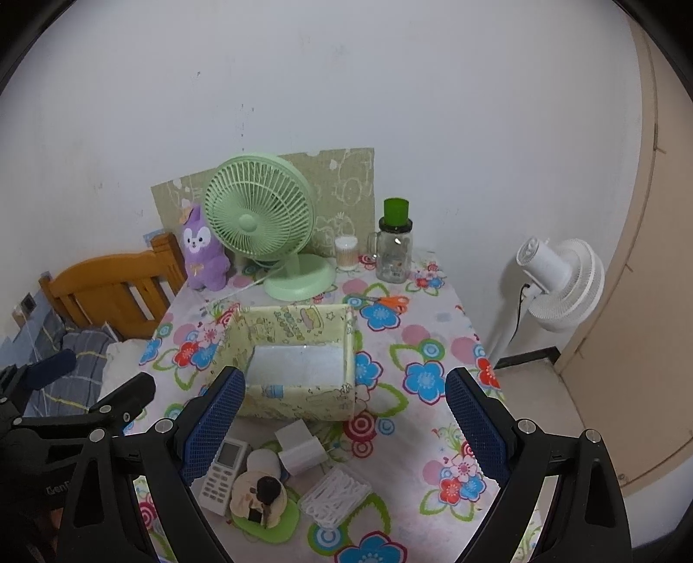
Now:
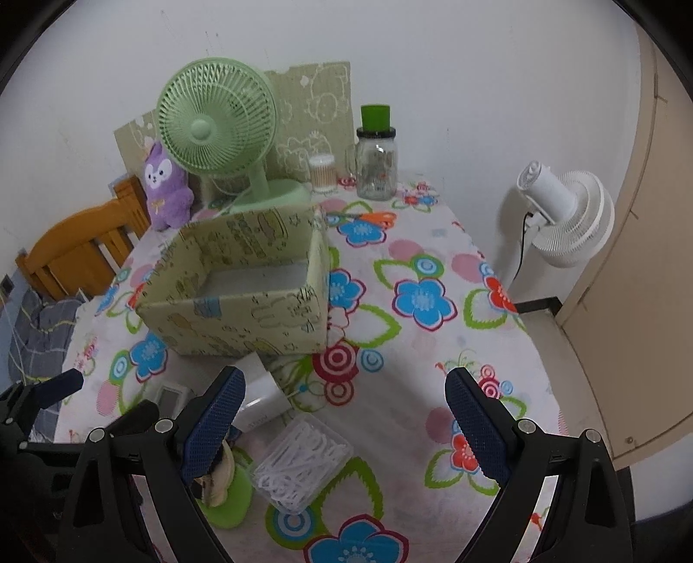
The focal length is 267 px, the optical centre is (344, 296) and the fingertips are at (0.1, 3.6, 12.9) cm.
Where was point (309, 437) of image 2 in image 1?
[342, 479]
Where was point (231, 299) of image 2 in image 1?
[293, 389]
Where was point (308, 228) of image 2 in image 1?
[340, 322]
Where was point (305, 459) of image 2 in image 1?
[338, 494]
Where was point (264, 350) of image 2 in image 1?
[308, 417]
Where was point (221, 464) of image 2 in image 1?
[277, 498]
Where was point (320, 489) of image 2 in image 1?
[348, 514]
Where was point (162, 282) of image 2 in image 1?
[223, 361]
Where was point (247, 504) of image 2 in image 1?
[295, 525]
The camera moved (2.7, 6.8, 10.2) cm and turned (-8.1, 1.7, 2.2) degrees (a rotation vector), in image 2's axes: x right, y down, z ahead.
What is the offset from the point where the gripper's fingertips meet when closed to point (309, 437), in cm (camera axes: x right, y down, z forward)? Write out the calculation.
In image 1: (342, 479)
Lens distortion: too large to triangulate
Depth by eye ≈ 21.3 cm
Right of the camera ≈ -3.1 cm
Down from the camera ≈ 12.5 cm
Offset = (right, down, depth) - fingertips = (-3.1, 12.5, 21.3) - (0.1, 3.6, 12.9) = (-3.2, 8.9, 8.4) cm
Between the fingers? no
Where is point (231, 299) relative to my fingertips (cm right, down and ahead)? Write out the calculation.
In image 1: (293, 389)
Lens distortion: small
Without the rotation = (293, 389) rotated by (8.1, -1.7, -2.2) degrees = (290, 351)
Disparity in x = 290 - 231 = 59 px
Pixels from centre = 290 - 344 = -54 px
Depth = (focal length × move right - pixels from centre × move ahead) / disparity = (267 × 2.7 - (-54) × 10.2) / 59 = (720.9 - (-550.8)) / 59 = 1271.7 / 59 = 21.6 cm
Right of the camera ≈ -9.7 cm
Down from the camera ≈ 0.2 cm
Offset = (right, down, depth) - fingertips = (-9.7, 0.2, 21.6) - (0.1, 3.6, 12.9) = (-9.8, -3.4, 8.7) cm
Between the fingers? no
